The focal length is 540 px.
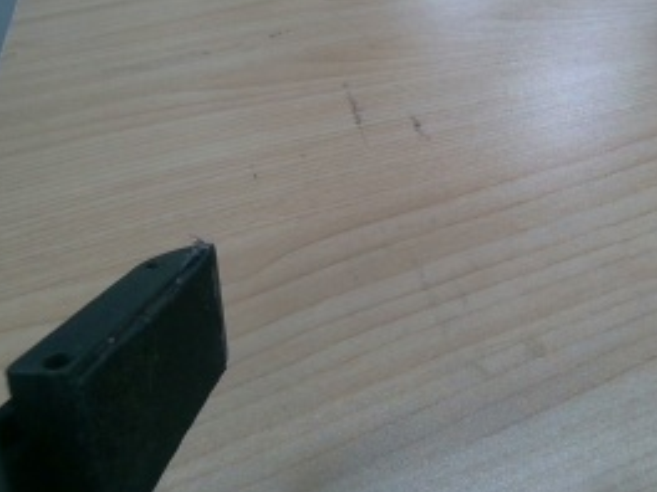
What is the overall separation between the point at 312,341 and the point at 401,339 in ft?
0.081

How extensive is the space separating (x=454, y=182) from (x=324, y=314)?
0.216 feet

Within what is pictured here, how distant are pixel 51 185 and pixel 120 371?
0.169m

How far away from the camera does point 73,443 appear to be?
2.51 inches

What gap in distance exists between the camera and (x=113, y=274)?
181 mm

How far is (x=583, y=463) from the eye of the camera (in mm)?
118

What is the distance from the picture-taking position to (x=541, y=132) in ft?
0.629

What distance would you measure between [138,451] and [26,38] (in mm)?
287

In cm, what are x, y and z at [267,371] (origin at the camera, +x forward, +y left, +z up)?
(14.9, 1.6, -3.4)

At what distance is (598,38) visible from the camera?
0.225 meters

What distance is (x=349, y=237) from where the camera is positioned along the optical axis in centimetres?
17.5

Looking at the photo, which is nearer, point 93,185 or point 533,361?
point 533,361

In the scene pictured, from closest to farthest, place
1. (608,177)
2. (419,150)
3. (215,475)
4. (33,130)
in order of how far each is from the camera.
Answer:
(215,475) < (608,177) < (419,150) < (33,130)

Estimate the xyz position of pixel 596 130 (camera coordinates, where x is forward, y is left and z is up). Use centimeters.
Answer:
(18.8, -9.9, 4.3)

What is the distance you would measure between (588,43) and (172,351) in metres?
0.225

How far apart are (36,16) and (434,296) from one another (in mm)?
278

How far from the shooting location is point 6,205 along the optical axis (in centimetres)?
21.1

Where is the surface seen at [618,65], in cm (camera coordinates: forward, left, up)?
(21.1, -12.2, 7.6)

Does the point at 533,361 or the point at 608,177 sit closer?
the point at 533,361

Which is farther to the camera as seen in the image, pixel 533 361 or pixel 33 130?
pixel 33 130

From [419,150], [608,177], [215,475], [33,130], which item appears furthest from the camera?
[33,130]

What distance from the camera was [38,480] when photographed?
6.5 centimetres

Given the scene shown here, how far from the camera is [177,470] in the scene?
13.6 cm
